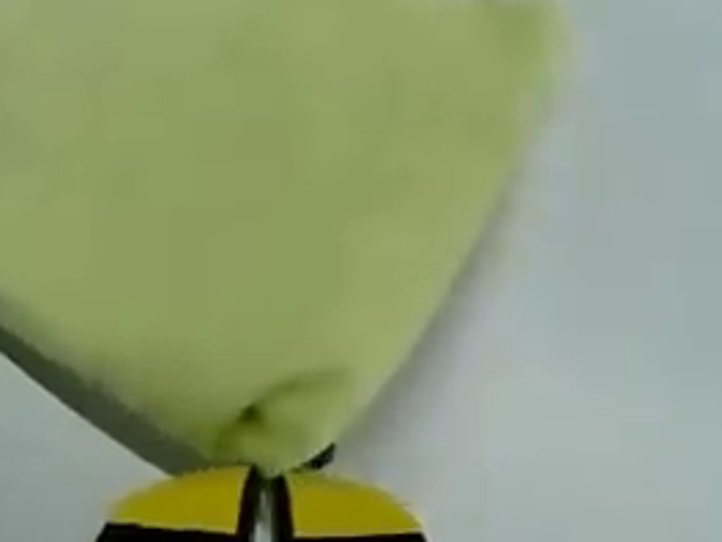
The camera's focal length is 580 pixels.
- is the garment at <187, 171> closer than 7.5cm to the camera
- no
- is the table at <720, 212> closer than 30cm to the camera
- yes
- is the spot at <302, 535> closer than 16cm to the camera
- yes
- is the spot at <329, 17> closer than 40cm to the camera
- yes
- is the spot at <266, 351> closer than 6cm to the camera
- no
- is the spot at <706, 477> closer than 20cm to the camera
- yes
